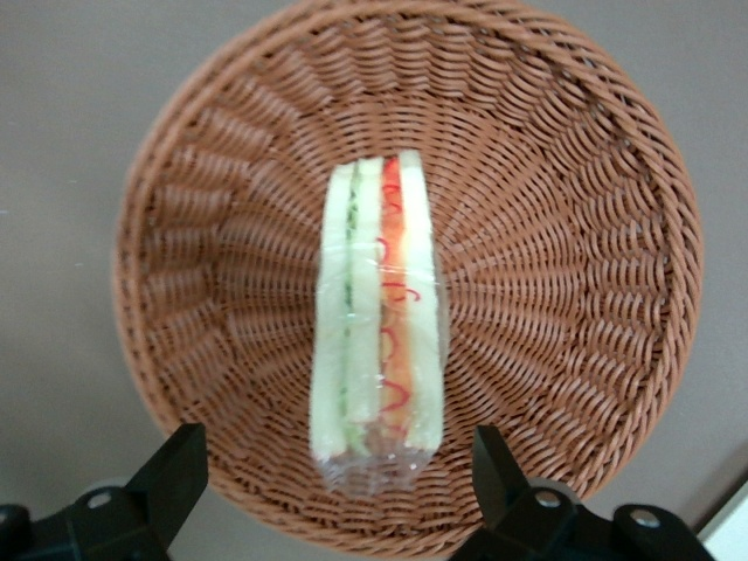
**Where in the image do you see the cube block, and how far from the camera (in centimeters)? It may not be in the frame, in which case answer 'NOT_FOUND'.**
NOT_FOUND

